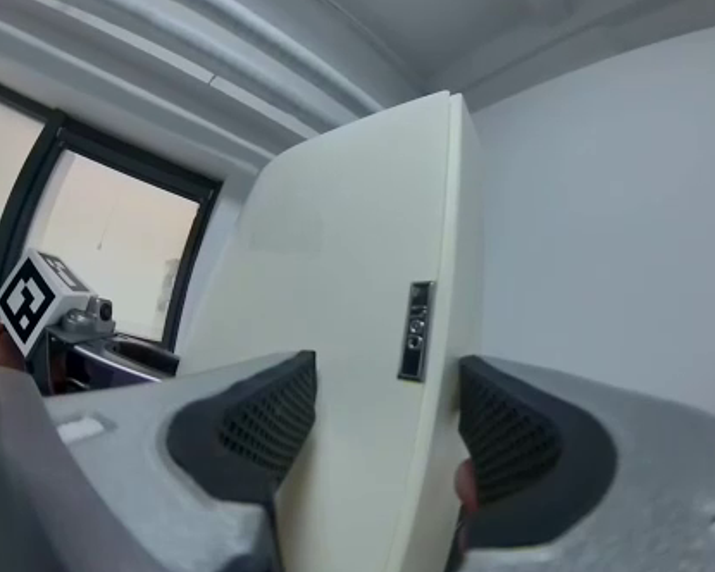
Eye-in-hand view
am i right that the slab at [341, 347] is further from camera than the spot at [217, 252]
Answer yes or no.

no

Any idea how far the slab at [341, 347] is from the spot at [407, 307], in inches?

~1.3 in

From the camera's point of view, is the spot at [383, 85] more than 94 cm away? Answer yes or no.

yes

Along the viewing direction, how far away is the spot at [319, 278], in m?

~0.130 m

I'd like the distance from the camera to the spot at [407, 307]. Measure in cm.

~10.4 cm

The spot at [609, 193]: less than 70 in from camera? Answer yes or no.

yes

